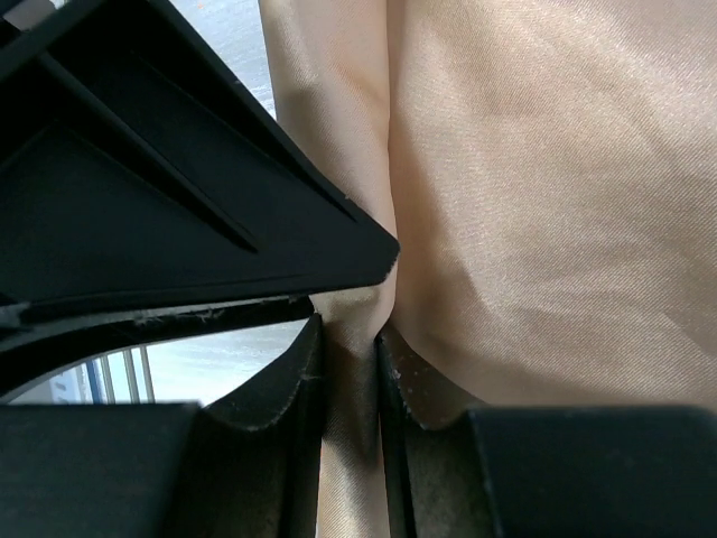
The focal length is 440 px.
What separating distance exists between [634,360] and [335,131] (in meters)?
0.102

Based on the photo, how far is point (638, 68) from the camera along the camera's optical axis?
0.331 feet

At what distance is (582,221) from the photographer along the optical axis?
0.112 meters

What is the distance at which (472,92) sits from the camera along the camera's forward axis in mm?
123

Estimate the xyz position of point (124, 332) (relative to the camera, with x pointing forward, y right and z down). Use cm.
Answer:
(13.5, -7.2, 1.9)

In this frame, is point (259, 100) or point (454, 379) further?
point (259, 100)

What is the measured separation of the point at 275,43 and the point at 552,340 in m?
0.121

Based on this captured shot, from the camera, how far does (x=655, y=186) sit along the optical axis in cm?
10.2

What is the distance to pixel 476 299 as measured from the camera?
132 millimetres

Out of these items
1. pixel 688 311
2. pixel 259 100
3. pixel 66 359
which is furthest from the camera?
pixel 259 100

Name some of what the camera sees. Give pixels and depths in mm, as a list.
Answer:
- napkin (538,202): 118 mm

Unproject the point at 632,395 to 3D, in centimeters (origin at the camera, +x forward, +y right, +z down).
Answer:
(11.2, 7.1, 3.2)

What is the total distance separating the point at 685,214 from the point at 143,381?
0.852 ft

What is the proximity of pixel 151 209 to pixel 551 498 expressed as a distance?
8.1 cm

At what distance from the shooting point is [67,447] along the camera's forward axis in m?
0.032

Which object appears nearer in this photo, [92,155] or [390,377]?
[92,155]

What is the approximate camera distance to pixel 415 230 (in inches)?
5.51

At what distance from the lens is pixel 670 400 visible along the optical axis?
0.351 ft
